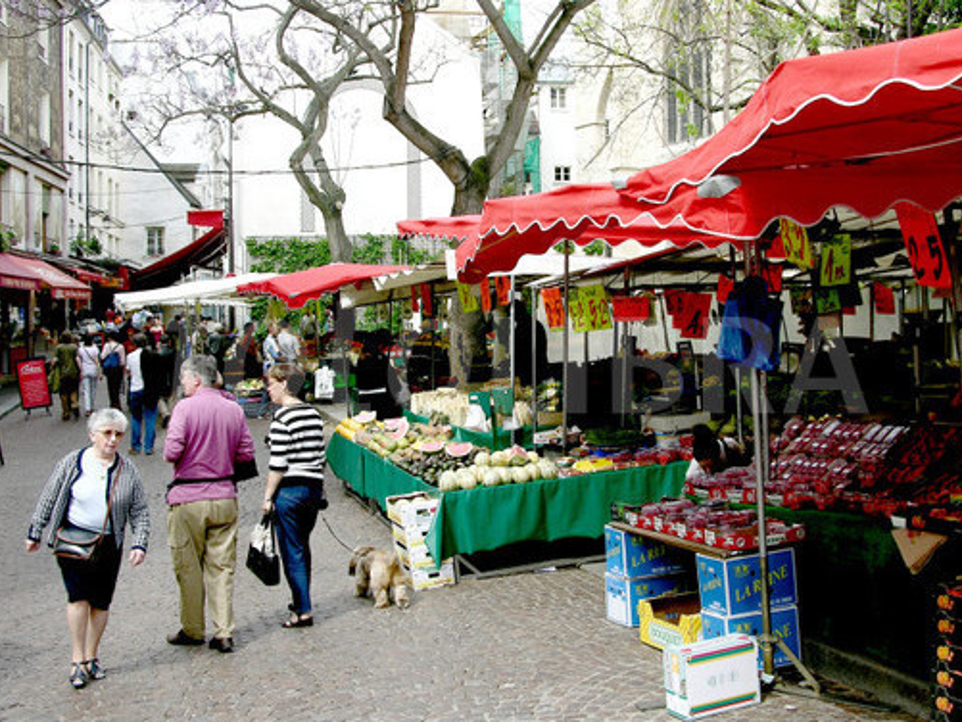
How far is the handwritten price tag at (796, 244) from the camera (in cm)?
670.7
